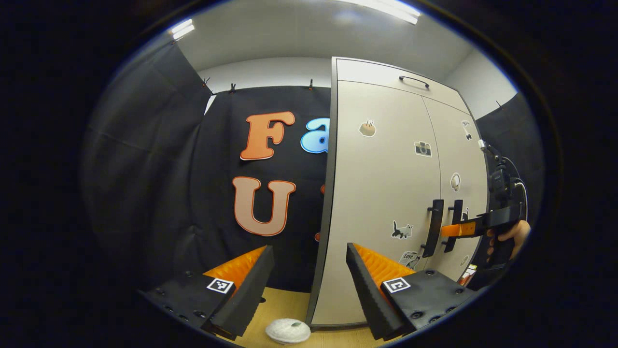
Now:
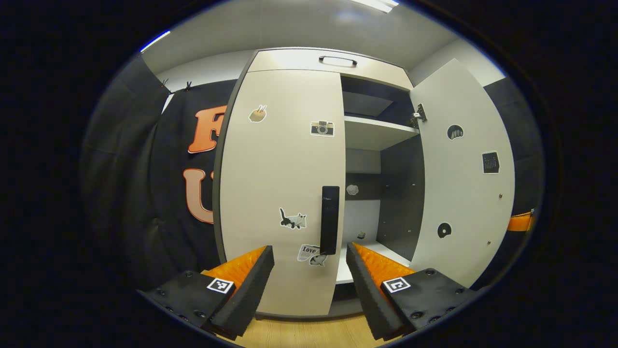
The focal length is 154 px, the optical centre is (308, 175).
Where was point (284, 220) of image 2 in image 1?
[395, 232]
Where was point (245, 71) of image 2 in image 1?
[336, 79]
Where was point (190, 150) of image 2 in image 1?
[242, 156]
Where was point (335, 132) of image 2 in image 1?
[432, 153]
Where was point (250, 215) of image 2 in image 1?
[365, 230]
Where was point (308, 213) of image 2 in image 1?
[414, 224]
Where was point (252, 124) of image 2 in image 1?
[364, 138]
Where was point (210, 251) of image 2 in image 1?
hidden
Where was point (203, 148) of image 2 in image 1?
[258, 155]
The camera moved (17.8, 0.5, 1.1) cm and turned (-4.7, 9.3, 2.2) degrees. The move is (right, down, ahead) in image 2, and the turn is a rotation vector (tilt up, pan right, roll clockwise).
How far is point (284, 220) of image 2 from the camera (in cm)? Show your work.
Same point in image 1: (395, 232)
Lens distortion: too large to triangulate
Estimated depth ≈ 27.5 cm
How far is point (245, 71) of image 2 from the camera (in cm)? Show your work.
Same point in image 1: (336, 79)
Lens distortion: too large to triangulate
Estimated depth ≈ 30.6 cm
